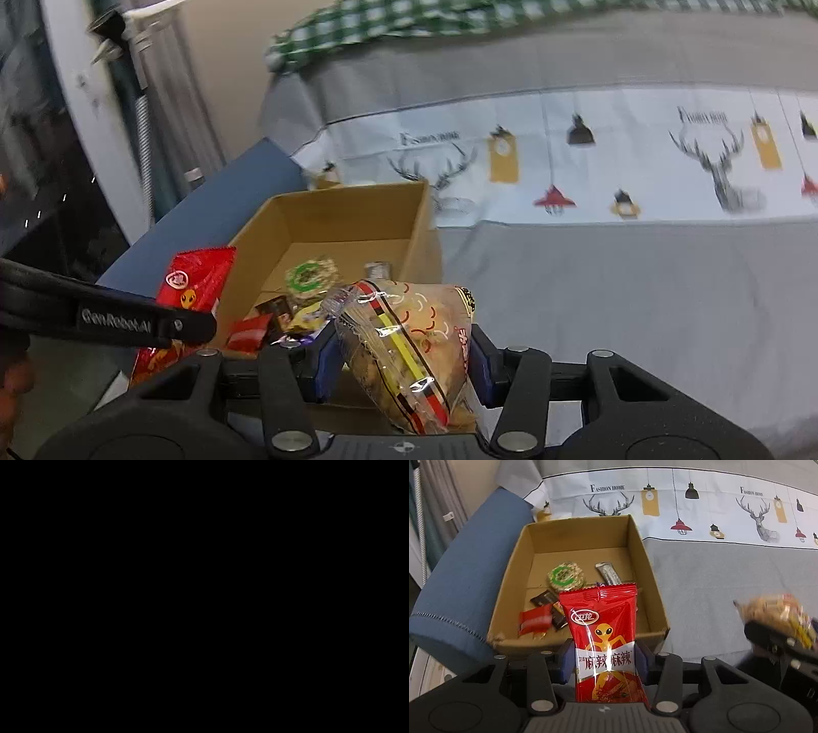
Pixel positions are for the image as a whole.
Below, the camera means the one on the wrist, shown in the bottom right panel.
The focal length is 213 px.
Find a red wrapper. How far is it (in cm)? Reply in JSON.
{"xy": [534, 621], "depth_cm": 40.3}
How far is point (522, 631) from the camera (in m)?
0.401
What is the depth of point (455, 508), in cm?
79.4
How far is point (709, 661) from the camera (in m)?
0.090
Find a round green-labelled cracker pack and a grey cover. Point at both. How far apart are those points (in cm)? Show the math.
Round green-labelled cracker pack: at (565, 579), depth ≈ 47.1 cm
Grey cover: at (725, 579), depth ≈ 52.3 cm
Difference across the image ≈ 42.3 cm
Depth difference = 52.3 - 47.1 = 5.2 cm
Total distance = sqrt(difference across the image^2 + depth difference^2) = sqrt(42.3^2 + 5.2^2) = 42.6 cm
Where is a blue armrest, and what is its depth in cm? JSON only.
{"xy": [468, 572], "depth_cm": 36.0}
